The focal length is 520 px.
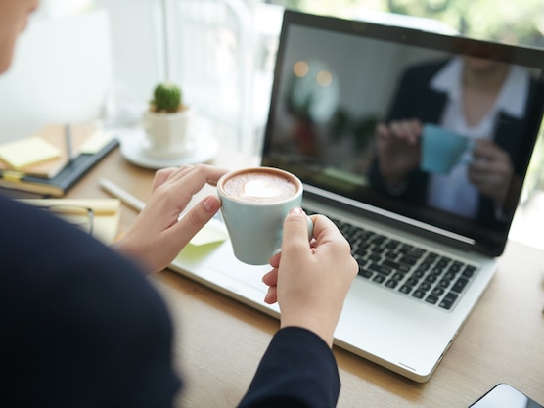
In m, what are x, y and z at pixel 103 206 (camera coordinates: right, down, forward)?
(-0.31, 0.01, 0.93)

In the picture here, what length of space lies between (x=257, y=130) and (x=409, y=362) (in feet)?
4.44

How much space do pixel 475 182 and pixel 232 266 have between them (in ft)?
1.34

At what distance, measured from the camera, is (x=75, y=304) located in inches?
11.5

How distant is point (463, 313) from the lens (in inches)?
28.3

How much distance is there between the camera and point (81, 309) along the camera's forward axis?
0.29m

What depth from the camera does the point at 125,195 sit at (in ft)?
3.33

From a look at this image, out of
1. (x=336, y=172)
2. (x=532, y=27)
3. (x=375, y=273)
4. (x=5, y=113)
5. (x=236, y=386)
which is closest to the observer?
(x=236, y=386)

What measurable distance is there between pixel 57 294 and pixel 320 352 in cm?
25

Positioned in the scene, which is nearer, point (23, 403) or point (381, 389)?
point (23, 403)

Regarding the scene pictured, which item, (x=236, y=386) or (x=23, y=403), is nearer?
(x=23, y=403)

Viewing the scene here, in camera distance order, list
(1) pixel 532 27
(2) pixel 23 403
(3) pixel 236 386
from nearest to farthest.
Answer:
(2) pixel 23 403 → (3) pixel 236 386 → (1) pixel 532 27

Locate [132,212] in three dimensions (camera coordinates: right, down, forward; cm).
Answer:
(-26, 2, 96)

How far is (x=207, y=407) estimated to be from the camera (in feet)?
1.94

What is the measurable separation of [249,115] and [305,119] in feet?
2.67

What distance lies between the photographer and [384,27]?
88 centimetres

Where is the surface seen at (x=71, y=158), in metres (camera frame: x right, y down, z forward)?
(-0.43, -0.10, 1.11)

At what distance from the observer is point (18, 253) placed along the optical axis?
0.95 ft

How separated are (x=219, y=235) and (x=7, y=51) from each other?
0.50 meters

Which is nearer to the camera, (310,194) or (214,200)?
(214,200)

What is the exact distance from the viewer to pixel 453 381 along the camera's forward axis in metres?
0.64

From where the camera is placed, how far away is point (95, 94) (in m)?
1.39

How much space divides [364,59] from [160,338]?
0.71m
